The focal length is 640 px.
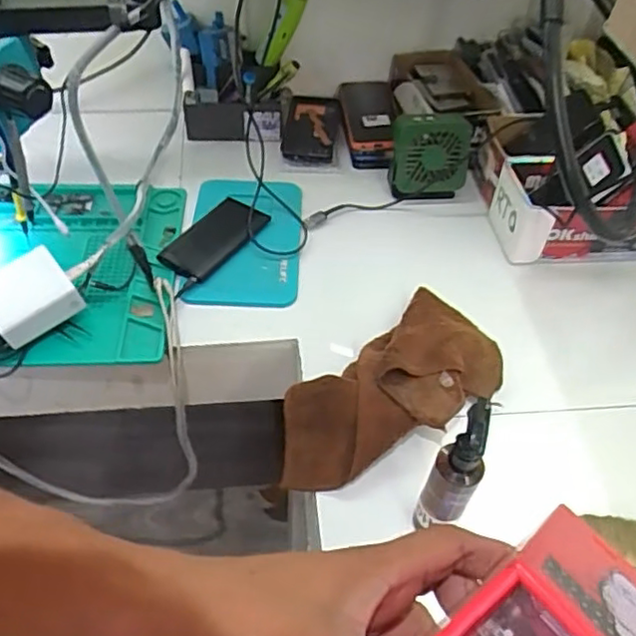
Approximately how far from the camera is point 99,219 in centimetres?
79.4

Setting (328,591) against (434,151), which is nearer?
(328,591)

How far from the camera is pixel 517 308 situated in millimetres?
791

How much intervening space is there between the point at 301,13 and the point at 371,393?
512 mm

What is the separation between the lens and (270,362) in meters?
0.724

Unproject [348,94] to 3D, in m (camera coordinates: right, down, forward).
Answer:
(0.046, -0.336, 0.957)

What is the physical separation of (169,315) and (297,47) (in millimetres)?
455

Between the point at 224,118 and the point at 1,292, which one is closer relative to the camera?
the point at 1,292

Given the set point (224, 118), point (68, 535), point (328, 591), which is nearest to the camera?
point (328, 591)

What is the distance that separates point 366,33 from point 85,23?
0.384 meters

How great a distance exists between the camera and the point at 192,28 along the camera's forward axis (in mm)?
849

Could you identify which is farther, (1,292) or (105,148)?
(105,148)

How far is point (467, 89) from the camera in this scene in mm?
890

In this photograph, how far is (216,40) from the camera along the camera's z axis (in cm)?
83.1

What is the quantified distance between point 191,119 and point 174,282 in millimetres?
287

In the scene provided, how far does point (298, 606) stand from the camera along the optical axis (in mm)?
218

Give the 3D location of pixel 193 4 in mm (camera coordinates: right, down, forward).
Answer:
(-159, -402, 818)

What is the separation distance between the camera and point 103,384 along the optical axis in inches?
28.48

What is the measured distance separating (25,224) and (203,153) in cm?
27.1

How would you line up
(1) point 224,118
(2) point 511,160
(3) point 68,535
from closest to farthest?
(3) point 68,535, (2) point 511,160, (1) point 224,118

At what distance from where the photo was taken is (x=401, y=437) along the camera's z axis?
600 millimetres

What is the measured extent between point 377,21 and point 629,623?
81.3 centimetres

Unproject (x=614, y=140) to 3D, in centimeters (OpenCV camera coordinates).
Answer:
(33.4, -20.0, 71.9)
